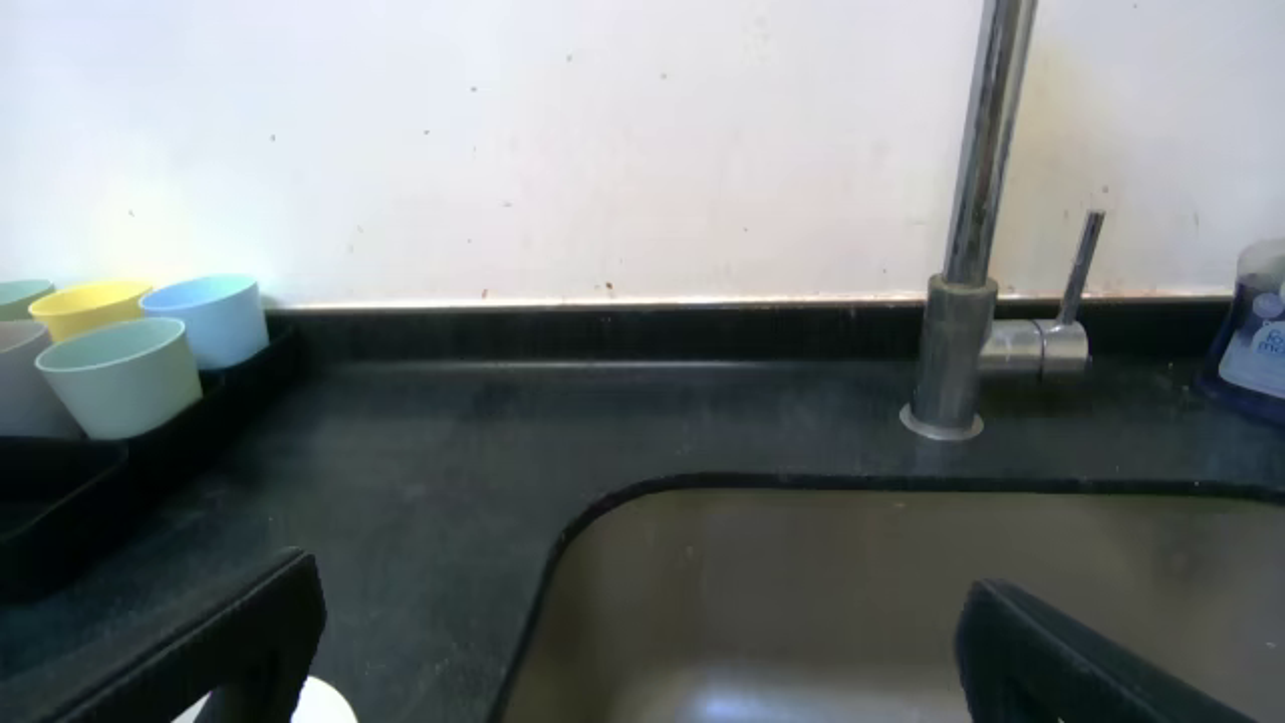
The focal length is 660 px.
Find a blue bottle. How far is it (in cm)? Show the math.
Pixel: (1253, 330)
Endpoints: (1242, 252), (1242, 410)
Apparent size = 410 − 252 = 158 px
Actual size ≈ 9.7 cm
Distance = focal length × actual size / apparent size = 660 × 9.7 / 158 = 40.5 cm
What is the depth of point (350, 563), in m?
0.327
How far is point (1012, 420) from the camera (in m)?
0.381
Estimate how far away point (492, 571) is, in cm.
31.4
